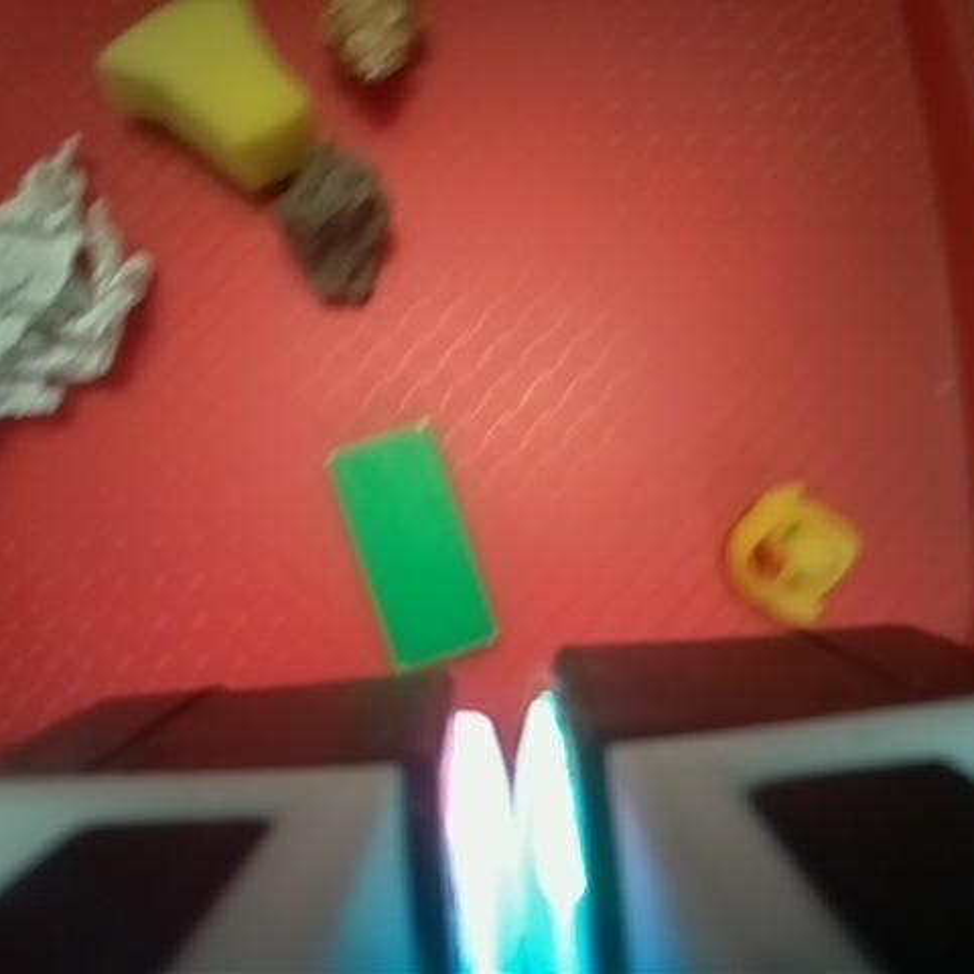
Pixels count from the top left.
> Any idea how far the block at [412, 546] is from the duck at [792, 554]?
0.11 metres.
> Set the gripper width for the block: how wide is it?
0.03 metres.
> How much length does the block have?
0.06 metres.
